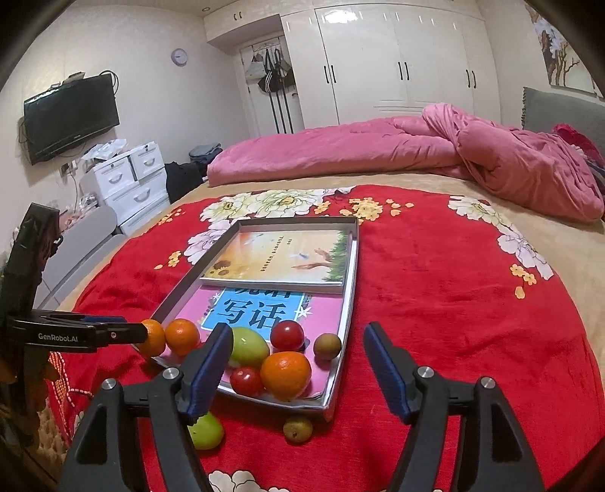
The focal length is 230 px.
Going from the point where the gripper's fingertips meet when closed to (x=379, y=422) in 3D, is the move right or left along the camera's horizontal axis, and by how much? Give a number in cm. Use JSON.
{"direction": "right", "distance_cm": 6.0}

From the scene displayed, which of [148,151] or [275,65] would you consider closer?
[148,151]

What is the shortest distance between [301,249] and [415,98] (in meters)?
2.573

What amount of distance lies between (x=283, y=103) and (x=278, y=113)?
0.177 meters

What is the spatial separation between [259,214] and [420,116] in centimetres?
92.3

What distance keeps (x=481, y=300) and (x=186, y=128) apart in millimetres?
2644

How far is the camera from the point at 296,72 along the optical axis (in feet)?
6.309

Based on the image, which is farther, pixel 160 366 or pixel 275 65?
pixel 275 65

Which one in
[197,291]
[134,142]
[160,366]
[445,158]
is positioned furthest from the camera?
[134,142]

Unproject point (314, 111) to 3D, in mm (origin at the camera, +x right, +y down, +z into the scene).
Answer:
(165, -1726, 2190)

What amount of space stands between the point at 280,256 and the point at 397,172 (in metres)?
0.519

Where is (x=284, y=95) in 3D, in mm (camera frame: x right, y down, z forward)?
(-222, -2367, 2612)

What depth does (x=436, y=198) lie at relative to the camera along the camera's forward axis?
0.405 m

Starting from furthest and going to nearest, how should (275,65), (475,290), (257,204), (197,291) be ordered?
(275,65) → (257,204) → (197,291) → (475,290)

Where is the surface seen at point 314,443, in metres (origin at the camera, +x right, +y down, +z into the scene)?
(0.011, 0.137, 0.140)

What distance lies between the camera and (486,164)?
1.315 feet

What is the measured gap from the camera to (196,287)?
31.8 centimetres

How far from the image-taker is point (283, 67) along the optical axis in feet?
7.575

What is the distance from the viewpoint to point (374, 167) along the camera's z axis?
0.643 metres

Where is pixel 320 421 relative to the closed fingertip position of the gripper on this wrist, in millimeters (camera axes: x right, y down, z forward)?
(15, 87, 24)

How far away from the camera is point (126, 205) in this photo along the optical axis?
1119mm

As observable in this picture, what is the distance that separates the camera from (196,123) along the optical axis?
2.020 m

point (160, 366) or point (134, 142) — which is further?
point (134, 142)

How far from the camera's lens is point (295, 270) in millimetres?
304

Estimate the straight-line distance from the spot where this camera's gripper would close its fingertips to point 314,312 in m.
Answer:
0.126

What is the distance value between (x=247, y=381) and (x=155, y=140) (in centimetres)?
224.6

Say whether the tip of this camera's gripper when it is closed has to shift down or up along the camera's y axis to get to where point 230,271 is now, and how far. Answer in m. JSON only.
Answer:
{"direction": "up", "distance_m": 0.028}
